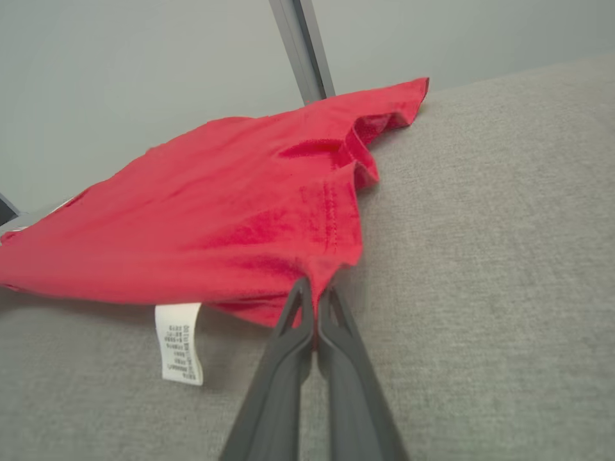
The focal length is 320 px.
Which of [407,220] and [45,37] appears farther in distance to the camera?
[45,37]

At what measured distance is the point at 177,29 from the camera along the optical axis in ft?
1.98

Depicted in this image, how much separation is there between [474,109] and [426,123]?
0.120ft

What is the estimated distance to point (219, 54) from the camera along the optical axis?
624mm

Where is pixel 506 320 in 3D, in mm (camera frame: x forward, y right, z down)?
(114, 74, 33)

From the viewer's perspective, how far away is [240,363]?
135mm

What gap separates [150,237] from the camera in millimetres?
206

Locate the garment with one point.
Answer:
[207, 218]

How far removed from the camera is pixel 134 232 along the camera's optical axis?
0.730 feet

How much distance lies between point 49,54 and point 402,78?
2.344ft

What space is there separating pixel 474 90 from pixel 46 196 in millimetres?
1119

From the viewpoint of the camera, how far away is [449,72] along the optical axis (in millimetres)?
583

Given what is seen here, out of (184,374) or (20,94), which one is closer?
(184,374)

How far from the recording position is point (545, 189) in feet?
0.52

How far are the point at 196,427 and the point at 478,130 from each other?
24.4 centimetres

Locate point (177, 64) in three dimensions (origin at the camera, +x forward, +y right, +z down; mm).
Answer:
(646, -258, -328)

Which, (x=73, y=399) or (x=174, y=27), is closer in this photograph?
(x=73, y=399)

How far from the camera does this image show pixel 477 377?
0.337 feet
